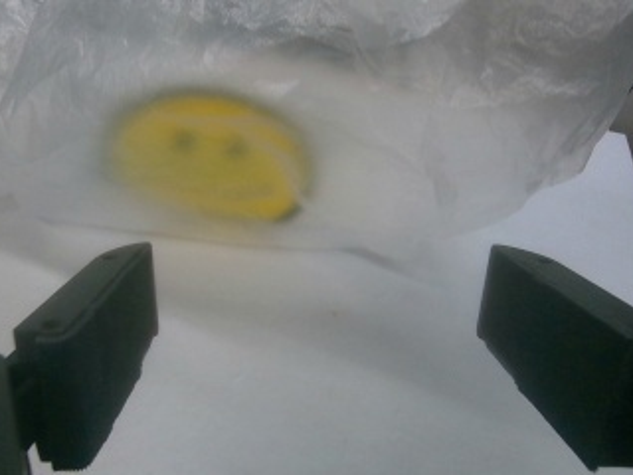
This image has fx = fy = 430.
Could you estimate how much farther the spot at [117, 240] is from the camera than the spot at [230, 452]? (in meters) 0.081 m
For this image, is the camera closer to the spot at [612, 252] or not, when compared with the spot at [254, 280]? no
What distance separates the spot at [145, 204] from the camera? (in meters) 0.252 m
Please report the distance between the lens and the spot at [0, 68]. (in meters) 0.230 m
